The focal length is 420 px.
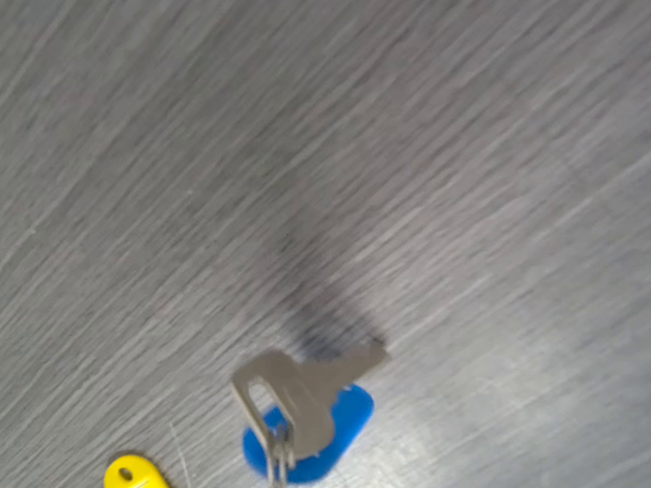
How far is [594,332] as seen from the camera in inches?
4.80

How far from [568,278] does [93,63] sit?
14.5 cm

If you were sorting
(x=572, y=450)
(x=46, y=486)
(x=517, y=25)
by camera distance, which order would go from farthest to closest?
1. (x=46, y=486)
2. (x=572, y=450)
3. (x=517, y=25)

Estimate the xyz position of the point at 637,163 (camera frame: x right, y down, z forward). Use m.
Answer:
(0.078, -0.018, 0.113)

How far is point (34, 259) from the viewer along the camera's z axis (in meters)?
0.130

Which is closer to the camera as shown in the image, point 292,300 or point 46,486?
point 292,300

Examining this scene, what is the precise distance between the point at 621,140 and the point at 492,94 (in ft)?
0.111

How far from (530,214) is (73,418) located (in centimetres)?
16.3

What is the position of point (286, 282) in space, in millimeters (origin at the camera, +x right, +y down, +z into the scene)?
(-12, 11, 126)

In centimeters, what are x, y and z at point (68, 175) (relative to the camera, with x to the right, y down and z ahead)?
(-8.0, -1.9, 12.4)

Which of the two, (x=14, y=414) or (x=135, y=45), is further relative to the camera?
(x=14, y=414)

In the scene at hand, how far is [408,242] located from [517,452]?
7.2 cm

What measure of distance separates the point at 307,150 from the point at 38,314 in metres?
0.105

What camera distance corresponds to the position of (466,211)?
118mm

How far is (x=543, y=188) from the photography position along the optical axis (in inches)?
4.56

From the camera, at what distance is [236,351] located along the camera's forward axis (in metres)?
0.131

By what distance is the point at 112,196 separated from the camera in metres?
0.124

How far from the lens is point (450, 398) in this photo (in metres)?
0.129

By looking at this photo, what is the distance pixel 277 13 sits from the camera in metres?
0.112

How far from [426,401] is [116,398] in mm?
106

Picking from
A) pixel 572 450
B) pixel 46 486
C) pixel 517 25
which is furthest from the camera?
pixel 46 486

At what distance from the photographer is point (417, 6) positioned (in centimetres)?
11.0
